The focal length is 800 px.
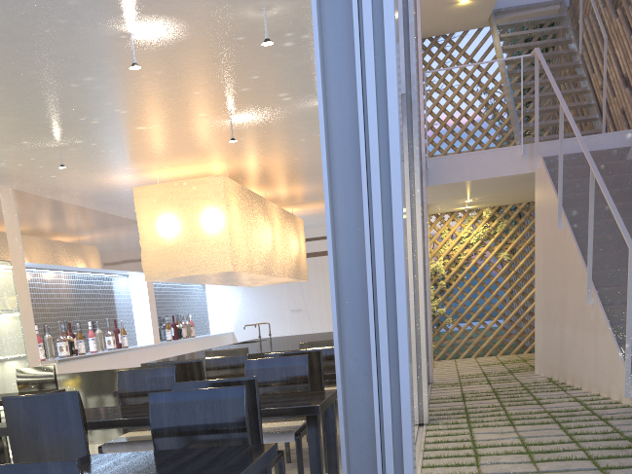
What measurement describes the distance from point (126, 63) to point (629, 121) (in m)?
3.94

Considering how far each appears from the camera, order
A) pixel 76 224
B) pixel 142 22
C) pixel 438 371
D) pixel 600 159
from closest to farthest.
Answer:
pixel 142 22
pixel 76 224
pixel 600 159
pixel 438 371

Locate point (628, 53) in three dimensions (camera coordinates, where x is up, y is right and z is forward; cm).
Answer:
(99, 184, 567)

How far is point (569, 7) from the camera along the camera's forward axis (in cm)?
734

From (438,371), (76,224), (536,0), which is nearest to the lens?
(76,224)

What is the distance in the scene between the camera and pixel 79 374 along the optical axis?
3900mm

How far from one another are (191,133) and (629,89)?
3.30 m

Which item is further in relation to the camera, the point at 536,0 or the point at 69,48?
the point at 536,0

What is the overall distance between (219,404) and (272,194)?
378cm

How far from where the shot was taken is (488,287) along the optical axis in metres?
7.43

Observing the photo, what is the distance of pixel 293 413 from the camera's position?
1.91 m

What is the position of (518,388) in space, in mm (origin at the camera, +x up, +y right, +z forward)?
(-828, 1155, 4655)

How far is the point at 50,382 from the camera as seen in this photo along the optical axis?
3.55 metres

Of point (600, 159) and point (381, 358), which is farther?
point (600, 159)

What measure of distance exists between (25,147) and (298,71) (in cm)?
117

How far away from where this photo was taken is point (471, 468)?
2542 mm

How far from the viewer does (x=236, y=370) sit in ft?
11.2

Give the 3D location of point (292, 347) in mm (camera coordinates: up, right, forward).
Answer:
(-512, -107, 4001)

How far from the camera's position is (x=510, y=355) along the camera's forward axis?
723 cm

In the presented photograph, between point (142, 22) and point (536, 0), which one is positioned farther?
point (536, 0)

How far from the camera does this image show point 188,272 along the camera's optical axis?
3.96 metres

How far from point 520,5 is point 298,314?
282 centimetres

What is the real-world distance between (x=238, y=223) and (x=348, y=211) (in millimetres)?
2310
